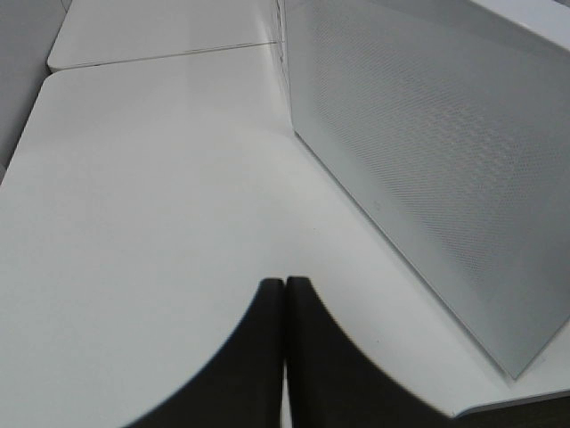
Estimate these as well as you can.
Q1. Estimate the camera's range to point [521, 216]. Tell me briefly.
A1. Point [521, 216] lies at roughly 26.2 centimeters from the camera.

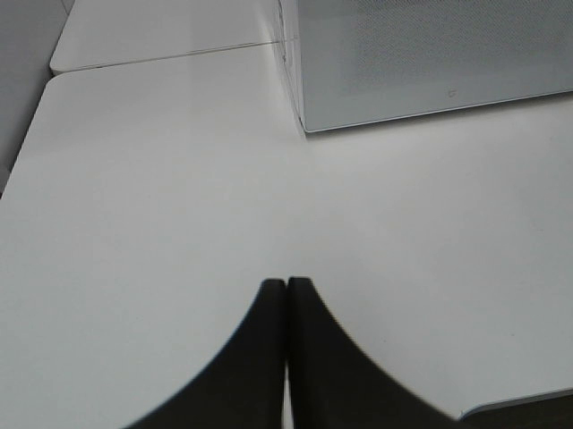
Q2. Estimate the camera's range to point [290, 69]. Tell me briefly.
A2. Point [290, 69] lies at roughly 52.3 centimeters from the camera.

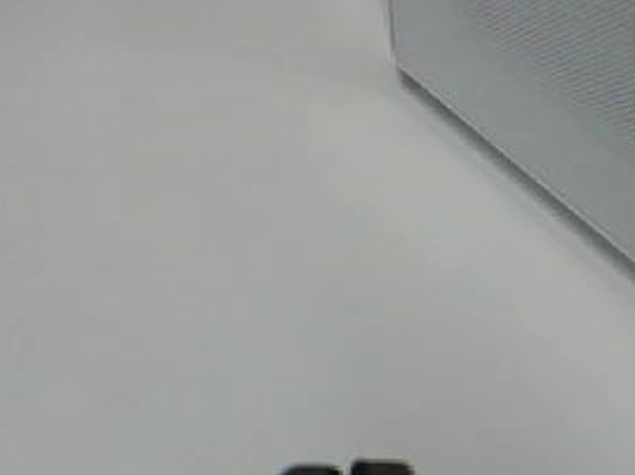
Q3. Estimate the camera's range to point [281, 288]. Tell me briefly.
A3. Point [281, 288] lies at roughly 45.4 centimeters from the camera.

